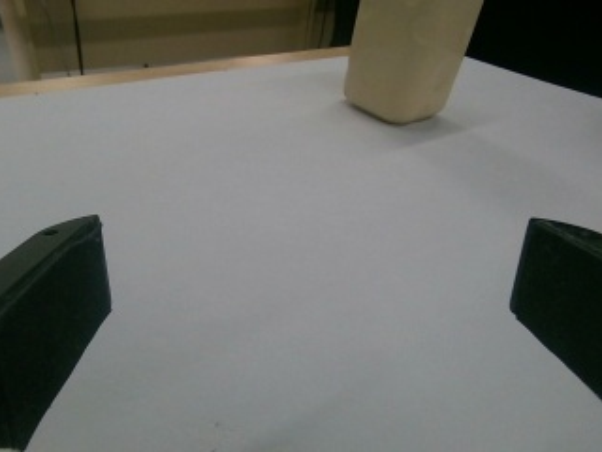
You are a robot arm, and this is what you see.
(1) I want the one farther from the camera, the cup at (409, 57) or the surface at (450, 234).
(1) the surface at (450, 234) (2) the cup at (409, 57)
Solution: 2
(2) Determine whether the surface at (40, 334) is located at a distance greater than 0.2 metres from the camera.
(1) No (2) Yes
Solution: 1
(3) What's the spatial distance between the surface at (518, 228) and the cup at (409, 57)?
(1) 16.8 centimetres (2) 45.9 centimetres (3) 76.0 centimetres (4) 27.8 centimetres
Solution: 1
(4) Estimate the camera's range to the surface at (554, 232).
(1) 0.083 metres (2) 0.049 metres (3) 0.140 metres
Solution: 1
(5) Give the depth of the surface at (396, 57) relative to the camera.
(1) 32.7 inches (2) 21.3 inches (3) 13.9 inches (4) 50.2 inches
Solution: 3
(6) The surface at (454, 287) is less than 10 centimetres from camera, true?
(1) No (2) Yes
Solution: 1
